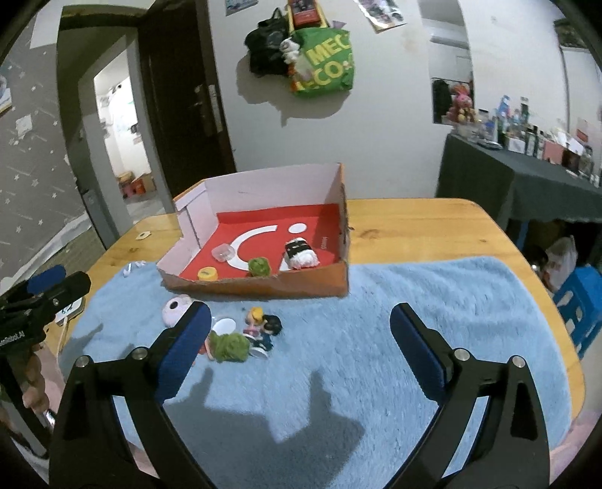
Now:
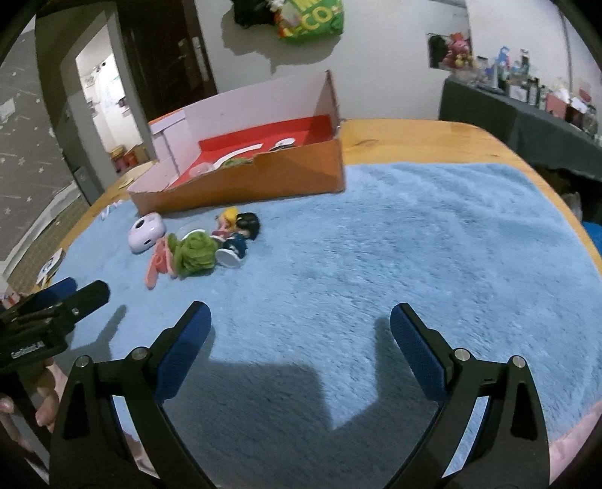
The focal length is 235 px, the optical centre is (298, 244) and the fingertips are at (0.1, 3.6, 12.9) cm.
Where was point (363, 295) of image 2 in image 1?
[355, 386]
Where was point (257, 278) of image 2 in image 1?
[281, 369]
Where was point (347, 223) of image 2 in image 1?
[347, 329]
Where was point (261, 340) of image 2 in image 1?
[286, 414]
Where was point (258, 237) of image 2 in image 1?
[280, 334]
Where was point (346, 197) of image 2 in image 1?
[349, 303]
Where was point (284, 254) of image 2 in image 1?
[300, 351]
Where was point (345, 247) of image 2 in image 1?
[345, 349]
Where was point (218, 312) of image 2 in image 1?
[253, 393]
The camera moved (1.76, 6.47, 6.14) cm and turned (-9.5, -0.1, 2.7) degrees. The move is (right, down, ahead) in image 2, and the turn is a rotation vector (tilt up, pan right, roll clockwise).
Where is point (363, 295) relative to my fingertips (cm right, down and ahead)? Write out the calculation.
Same point in image 1: (355, 386)
Lens distortion: too large to triangulate
Estimated depth ≈ 13.8 cm
Right of the camera ≈ 4.0 cm
Down from the camera ≈ 3.1 cm
Offset = (right, down, depth) - fingertips = (4.0, 3.1, 13.8) - (0.1, 3.6, 12.9) = (3.9, -0.5, 0.9) cm
Between the fingers? maybe
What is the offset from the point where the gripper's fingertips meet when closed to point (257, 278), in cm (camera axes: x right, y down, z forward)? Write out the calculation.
Same point in image 1: (281, 369)
Lens distortion: too large to triangulate
Estimated depth ≈ 16.3 cm
Right of the camera = (x - centre x) · depth / focal length = (257 - 298) · 16.3 / 235 = -2.8 cm
Down from the camera = (y - centre y) · depth / focal length = (278 - 244) · 16.3 / 235 = 2.4 cm
Offset = (right, down, depth) - fingertips = (-2.8, 2.4, 16.3) - (0.1, 3.6, 12.9) = (-2.9, -1.2, 3.4) cm
Between the fingers? no
